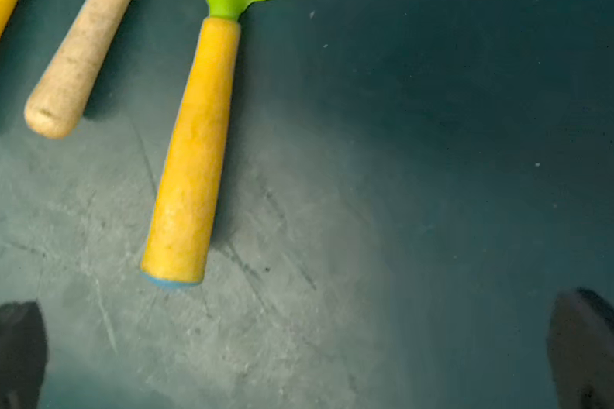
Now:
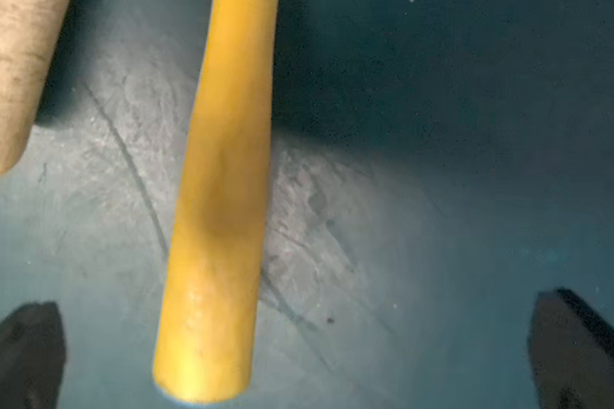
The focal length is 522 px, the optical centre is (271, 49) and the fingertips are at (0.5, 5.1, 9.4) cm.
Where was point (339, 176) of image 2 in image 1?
[277, 162]
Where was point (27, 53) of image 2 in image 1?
[87, 60]
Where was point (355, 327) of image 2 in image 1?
[284, 275]
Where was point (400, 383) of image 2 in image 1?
[315, 322]
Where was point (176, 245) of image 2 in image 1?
[162, 183]
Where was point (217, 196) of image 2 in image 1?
[189, 151]
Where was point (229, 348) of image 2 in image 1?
[189, 248]
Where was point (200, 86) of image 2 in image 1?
[186, 87]
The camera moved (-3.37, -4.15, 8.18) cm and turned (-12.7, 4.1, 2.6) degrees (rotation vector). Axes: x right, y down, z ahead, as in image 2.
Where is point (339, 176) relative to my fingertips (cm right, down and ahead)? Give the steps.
Match in image 1: (277, 162)
Lens distortion: small
Without the rotation = (277, 162) rotated by (12.7, -4.1, -2.6) degrees = (242, 45)
Shift in y = 45 - 176 = -131 px
Pixels from centre = 45 - 49 = -4 px
Depth = (focal length · move down - pixels from centre · move ahead) / shift = (522 · (-4.15) - (-4) · 8.18) / (-131) = (-2166.3 - (-32.72)) / (-131) = -2133.58 / (-131) = 16.3 cm
Right of the camera ≈ 2.1 cm
Down from the camera ≈ 3.7 cm
From the fingertips = (right, down, depth) - fingertips = (2.1, 3.7, 16.3) - (0.5, 5.1, 9.4) = (1.6, -1.4, 6.9) cm
Between the fingers? no
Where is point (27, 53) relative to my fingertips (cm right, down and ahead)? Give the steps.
Match in image 1: (87, 60)
Lens distortion: small
Without the rotation = (87, 60) rotated by (12.7, -4.1, -2.6) degrees = (38, -49)
Shift in y = -49 - 53 = -102 px
Pixels from centre = -49 - 49 = -98 px
Depth = (focal length · move down - pixels from centre · move ahead) / shift = (522 · (-4.15) - (-98) · 8.18) / (-102) = (-2166.3 - (-801.64)) / (-102) = -1364.66 / (-102) = 13.4 cm
Right of the camera = (x - centre x) · depth / focal length = (27 - 271) · 13.4 / 522 = -6.3 cm
Down from the camera = (y - centre y) · depth / focal length = (53 - 49) · 13.4 / 522 = 0.1 cm
From the fingertips = (right, down, depth) - fingertips = (-6.3, 0.1, 13.4) - (0.5, 5.1, 9.4) = (-6.8, -5.0, 4.0) cm
Between the fingers? no
